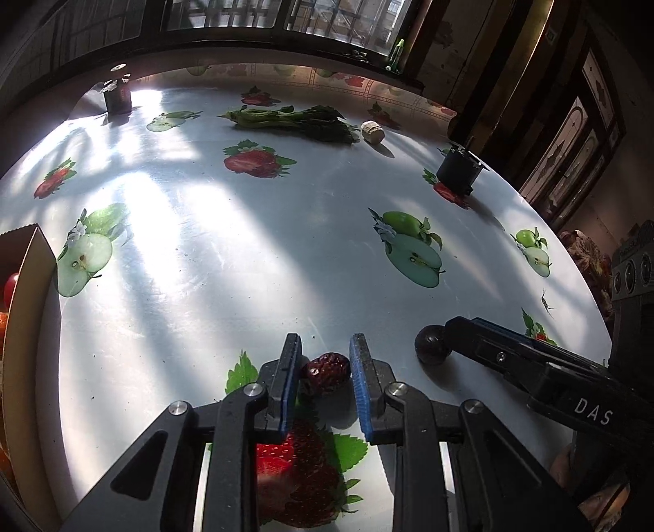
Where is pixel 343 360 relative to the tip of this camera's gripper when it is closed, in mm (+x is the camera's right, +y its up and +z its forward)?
(9, -6, -15)

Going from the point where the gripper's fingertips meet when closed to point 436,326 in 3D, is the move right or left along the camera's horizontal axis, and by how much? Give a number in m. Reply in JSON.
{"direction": "right", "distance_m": 0.068}

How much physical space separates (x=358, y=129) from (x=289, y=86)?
7.45 inches

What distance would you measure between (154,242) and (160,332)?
2.66 inches

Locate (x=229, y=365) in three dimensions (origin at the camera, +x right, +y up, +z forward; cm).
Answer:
(-4.8, -4.5, 11.4)

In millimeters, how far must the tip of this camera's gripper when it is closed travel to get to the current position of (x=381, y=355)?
36

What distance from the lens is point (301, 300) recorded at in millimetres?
148

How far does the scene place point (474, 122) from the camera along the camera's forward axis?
97.9cm

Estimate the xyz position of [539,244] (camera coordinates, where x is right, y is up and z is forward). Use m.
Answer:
(0.349, 0.050, 0.298)

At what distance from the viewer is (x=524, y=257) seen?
285 millimetres

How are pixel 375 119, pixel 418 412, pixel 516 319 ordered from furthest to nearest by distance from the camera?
pixel 375 119, pixel 516 319, pixel 418 412

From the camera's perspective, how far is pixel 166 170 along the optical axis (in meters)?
0.190

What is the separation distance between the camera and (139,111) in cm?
27.5

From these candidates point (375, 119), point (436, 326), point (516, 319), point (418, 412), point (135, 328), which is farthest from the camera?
point (375, 119)

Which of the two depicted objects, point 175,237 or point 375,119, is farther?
point 375,119

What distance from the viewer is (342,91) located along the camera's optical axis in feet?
1.412

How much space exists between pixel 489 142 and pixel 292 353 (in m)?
1.385

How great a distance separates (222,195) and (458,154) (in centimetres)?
31.5

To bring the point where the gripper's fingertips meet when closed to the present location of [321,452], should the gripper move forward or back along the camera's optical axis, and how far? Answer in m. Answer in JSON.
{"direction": "back", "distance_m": 0.031}

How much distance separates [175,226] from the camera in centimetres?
15.5

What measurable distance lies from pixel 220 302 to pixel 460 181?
0.349 metres

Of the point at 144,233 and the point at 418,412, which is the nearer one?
the point at 418,412

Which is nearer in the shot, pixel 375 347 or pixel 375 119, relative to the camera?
pixel 375 347

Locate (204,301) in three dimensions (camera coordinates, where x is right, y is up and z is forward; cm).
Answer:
(-6.8, -1.5, 13.0)

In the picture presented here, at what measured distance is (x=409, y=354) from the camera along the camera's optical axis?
14.5 cm

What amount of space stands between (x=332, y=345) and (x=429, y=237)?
153mm

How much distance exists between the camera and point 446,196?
30.6 cm
